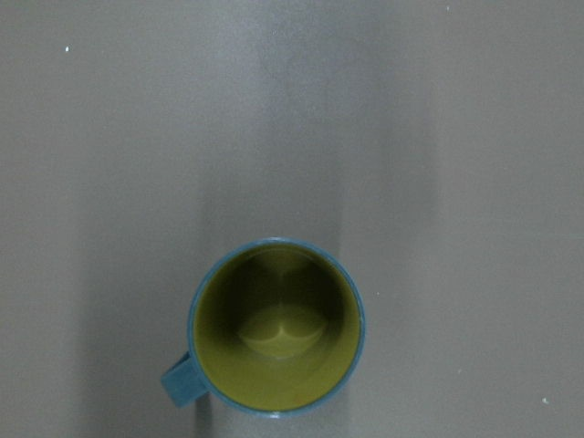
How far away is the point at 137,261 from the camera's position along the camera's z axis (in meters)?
0.294

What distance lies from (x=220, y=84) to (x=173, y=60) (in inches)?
1.50

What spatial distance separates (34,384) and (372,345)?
0.765 ft

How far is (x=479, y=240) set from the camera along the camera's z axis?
30.0 cm

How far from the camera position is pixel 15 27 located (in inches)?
12.06

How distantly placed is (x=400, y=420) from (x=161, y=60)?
30.5cm

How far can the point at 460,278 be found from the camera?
0.976 feet

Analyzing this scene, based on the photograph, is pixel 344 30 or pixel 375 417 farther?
pixel 344 30

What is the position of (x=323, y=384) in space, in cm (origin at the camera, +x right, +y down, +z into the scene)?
(1.5, 8.4, 21.2)

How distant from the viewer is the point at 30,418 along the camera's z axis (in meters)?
0.284

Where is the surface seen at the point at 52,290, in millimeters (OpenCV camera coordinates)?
(-167, 51, 292)

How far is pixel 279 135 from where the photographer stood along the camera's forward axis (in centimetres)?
30.4

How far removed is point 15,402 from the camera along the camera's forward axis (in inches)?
11.22

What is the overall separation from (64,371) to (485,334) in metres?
0.292

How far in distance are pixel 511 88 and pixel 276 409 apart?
10.79 inches

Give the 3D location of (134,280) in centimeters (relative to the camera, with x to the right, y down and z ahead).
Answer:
(-11.0, 4.4, 29.3)

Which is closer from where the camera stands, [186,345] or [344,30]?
[186,345]

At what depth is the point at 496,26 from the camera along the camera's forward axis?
31.3cm

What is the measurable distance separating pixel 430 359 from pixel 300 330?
0.302ft

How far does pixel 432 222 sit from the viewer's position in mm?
300
